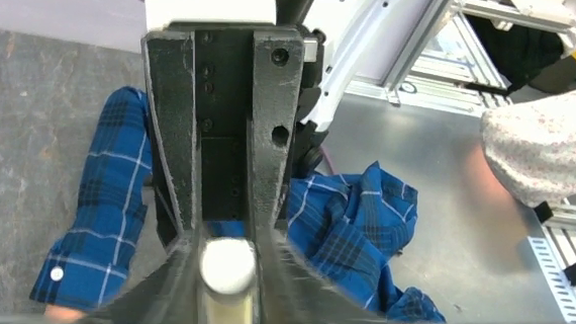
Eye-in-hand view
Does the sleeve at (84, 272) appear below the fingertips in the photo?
yes
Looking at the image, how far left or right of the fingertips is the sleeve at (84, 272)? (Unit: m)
left 0.156 meters
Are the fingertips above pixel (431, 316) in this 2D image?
yes
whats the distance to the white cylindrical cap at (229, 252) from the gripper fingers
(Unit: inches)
1.0 inches
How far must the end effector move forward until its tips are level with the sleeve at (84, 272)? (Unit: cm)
13.4 centimeters
